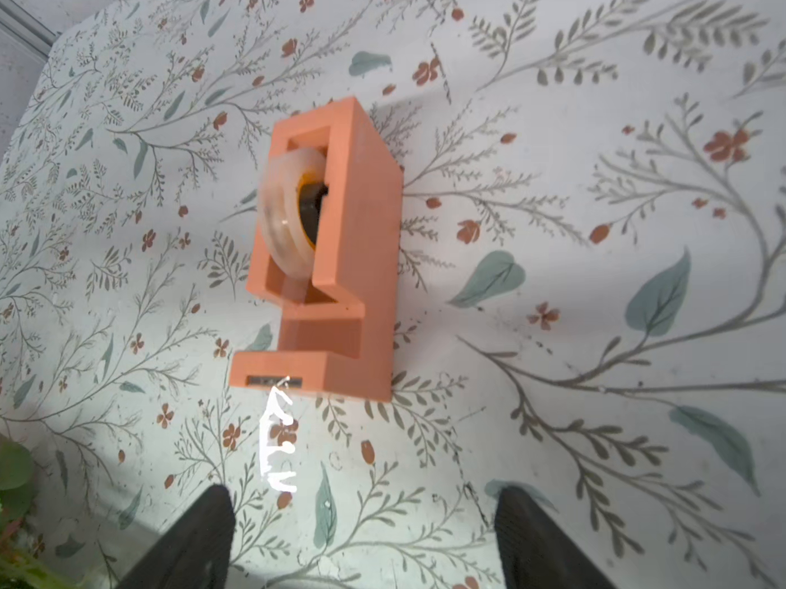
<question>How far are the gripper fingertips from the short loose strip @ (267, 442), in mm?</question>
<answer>115</answer>
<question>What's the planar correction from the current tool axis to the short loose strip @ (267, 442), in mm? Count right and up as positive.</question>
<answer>[-53, -63]</answer>
